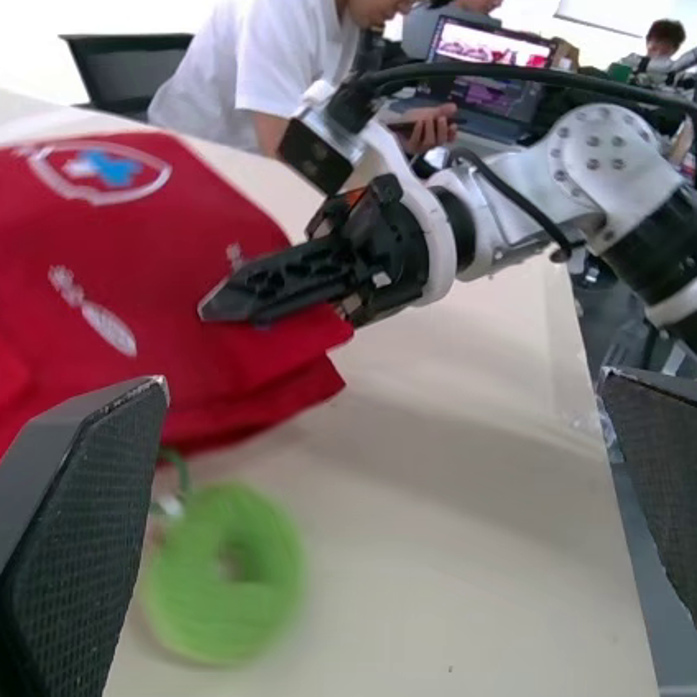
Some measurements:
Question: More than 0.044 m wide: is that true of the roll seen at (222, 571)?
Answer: Yes.

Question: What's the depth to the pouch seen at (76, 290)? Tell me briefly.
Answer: Roughly 0.284 m from the viewpoint.

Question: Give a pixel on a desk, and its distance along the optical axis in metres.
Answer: (464, 413), 0.368 m

